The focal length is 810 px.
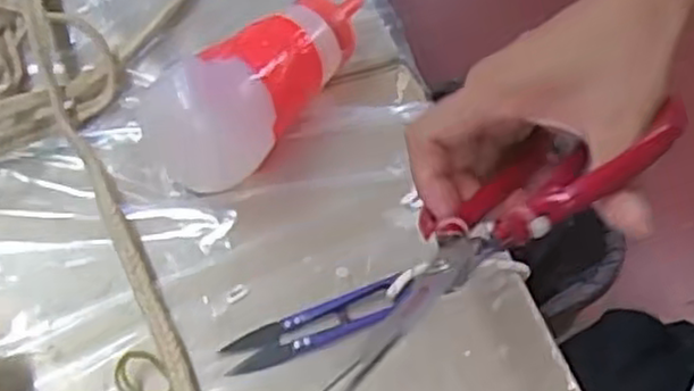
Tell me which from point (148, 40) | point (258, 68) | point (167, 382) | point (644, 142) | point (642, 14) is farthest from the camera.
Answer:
point (148, 40)

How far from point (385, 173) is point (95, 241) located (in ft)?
0.518

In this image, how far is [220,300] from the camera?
40.5 cm

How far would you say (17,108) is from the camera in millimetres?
440

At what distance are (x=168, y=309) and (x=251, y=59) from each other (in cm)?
13.5

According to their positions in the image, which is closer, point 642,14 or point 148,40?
point 642,14

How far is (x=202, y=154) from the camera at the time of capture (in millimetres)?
416

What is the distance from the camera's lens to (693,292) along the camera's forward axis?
23.00 inches

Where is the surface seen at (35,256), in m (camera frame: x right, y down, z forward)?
(-0.157, 0.031, 0.411)

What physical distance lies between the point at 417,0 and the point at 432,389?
57.26 inches

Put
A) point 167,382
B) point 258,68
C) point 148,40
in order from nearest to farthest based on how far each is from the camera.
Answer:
point 167,382 → point 258,68 → point 148,40

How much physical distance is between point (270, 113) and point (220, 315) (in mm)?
106

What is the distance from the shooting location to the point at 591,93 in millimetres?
323

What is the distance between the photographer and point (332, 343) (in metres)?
0.390

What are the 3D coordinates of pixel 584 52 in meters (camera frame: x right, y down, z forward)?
(0.096, -0.057, 0.334)

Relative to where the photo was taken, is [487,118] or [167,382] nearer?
[487,118]

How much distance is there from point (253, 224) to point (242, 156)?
3.7 cm

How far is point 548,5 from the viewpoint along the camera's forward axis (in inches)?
75.00

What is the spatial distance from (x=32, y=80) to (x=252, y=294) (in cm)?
18.8

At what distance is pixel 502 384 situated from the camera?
388 mm

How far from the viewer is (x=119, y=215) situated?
1.368 feet

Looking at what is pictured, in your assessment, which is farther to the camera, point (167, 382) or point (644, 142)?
point (167, 382)

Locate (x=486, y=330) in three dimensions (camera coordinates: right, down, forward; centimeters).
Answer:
(7.0, 6.8, 40.3)
